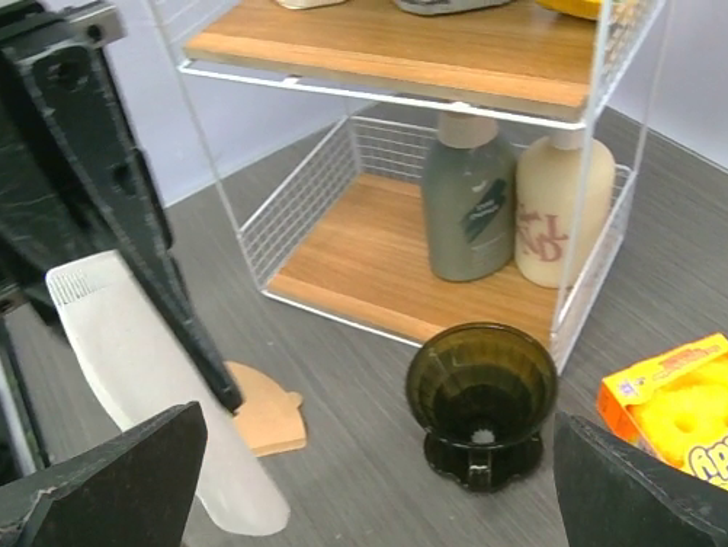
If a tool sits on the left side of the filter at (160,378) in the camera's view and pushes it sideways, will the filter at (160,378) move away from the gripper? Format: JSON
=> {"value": "no"}
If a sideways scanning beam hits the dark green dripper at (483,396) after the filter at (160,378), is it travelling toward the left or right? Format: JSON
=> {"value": "right"}
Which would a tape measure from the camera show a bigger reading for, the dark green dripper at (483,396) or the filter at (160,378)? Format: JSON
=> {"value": "the dark green dripper"}
